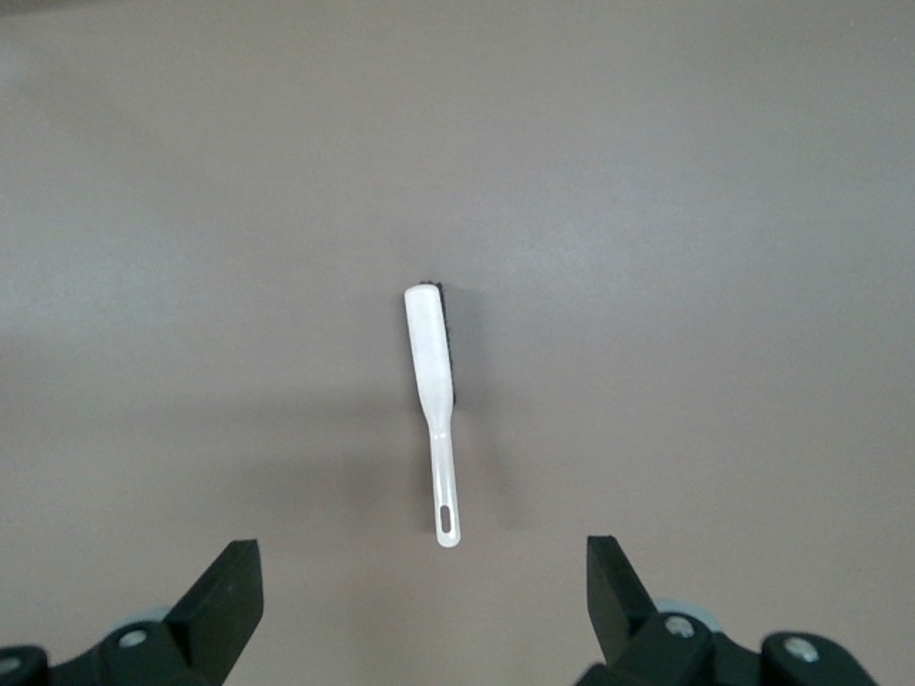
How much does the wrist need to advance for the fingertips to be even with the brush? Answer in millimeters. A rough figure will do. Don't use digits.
Four hundred thirty-seven millimetres

